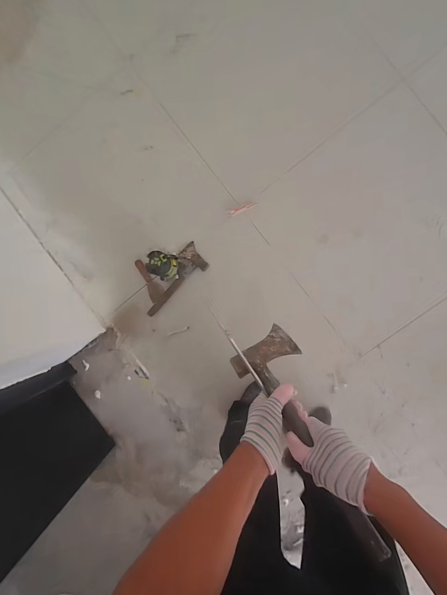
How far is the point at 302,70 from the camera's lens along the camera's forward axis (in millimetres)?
1222

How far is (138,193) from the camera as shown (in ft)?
3.750

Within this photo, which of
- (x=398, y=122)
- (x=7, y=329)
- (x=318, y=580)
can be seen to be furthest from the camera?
(x=398, y=122)

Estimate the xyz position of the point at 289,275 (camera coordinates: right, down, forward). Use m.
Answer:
(0.285, -0.097, 1.138)

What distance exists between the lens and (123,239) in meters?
1.170

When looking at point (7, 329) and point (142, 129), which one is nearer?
point (7, 329)

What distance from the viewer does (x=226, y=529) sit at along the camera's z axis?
1.086ft

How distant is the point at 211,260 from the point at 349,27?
1.089 metres

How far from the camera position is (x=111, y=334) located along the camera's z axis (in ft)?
3.889

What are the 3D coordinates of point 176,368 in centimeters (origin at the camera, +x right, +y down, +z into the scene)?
(-20.8, 31.6, 117.4)

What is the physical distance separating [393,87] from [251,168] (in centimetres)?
62.4

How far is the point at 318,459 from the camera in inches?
15.05

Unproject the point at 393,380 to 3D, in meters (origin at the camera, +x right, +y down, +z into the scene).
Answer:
(0.716, 0.349, 1.108)

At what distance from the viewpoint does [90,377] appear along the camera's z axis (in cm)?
120.4

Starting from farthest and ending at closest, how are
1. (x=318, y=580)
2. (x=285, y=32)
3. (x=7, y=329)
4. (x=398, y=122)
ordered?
(x=285, y=32) > (x=398, y=122) > (x=7, y=329) > (x=318, y=580)

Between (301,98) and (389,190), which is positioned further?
(301,98)

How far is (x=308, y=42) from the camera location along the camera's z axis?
116.3cm

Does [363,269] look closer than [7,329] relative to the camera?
No

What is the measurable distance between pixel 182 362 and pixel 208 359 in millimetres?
116

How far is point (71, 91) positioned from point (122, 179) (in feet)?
1.374

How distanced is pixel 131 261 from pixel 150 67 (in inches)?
35.30

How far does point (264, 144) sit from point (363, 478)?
1.341 meters

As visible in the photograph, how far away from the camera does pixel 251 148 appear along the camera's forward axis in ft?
4.110
